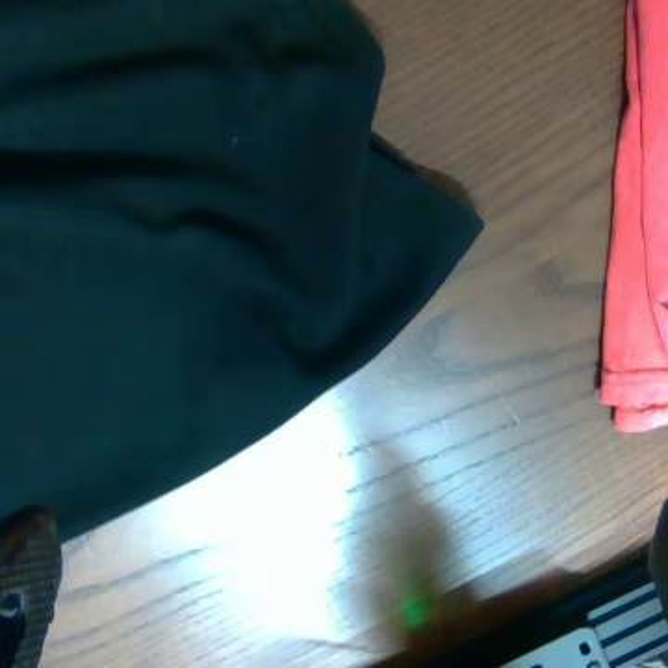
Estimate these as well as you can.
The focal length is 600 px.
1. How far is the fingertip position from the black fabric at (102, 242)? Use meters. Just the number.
0.217
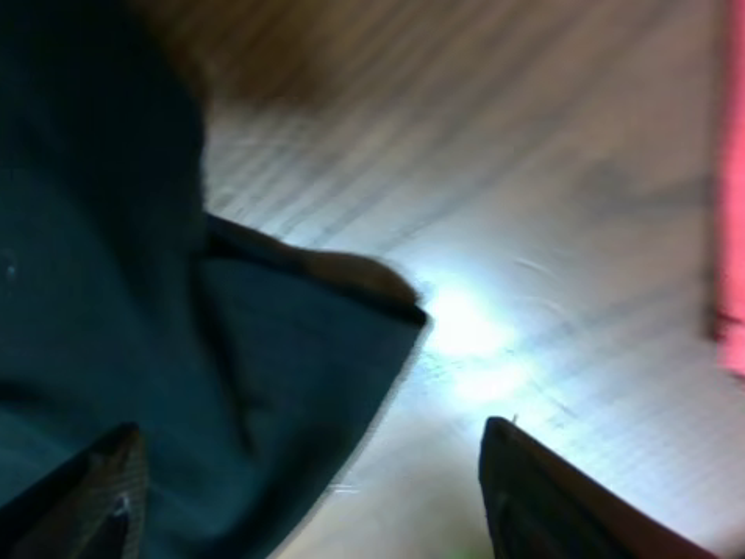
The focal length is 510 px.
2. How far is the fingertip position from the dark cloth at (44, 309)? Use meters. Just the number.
0.093
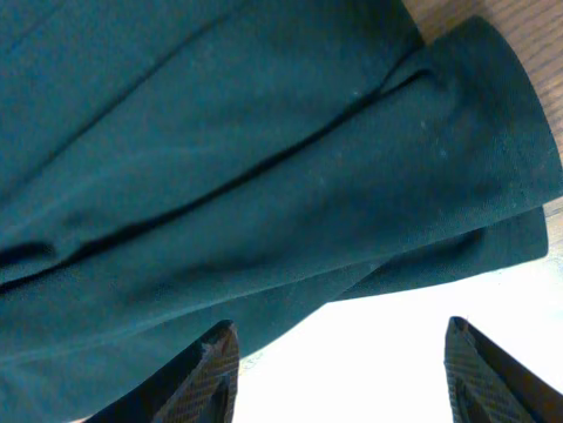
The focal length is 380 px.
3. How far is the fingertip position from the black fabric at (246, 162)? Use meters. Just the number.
0.138
